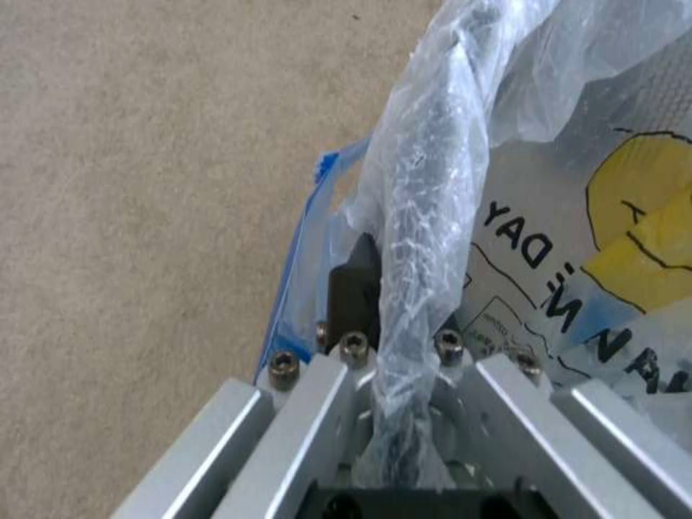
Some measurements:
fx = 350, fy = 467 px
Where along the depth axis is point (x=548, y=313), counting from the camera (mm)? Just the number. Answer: 233
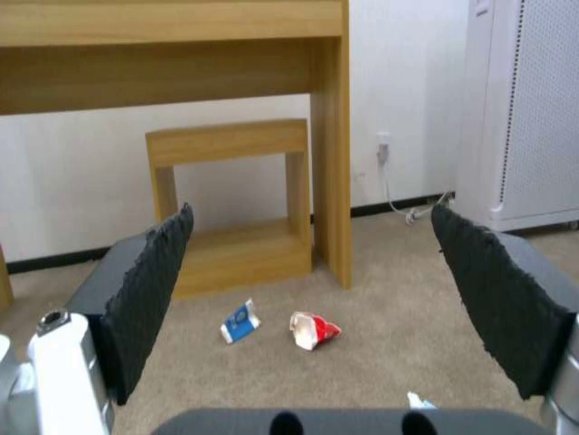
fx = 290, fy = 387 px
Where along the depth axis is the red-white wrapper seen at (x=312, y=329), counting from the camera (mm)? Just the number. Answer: 837
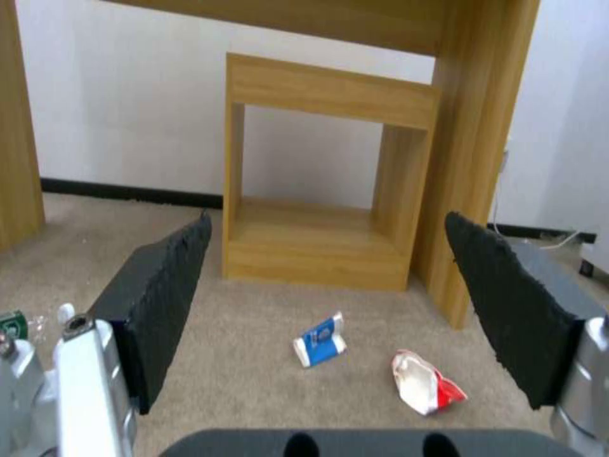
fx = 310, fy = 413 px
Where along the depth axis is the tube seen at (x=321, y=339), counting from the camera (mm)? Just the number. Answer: 694
